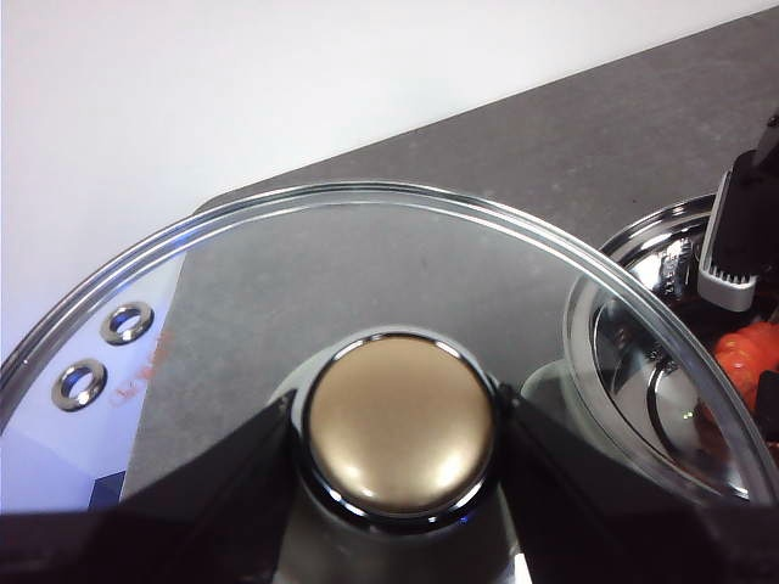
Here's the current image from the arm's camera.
Quick check: width of the smooth round knob? (Unit: cm)
Answer:
about 3.5 cm
Find the distance between the smooth round knob and the camera. (Unit: cm)
Answer:
about 10.6 cm
